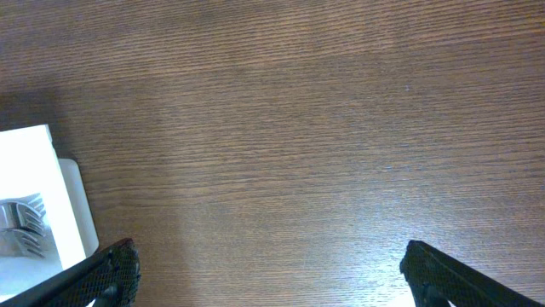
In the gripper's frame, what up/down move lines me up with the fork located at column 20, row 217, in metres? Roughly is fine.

Go 0.07 metres down.

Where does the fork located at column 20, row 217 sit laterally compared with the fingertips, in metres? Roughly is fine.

That's 0.21 metres left.

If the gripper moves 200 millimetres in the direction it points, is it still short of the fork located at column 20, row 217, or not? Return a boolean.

False

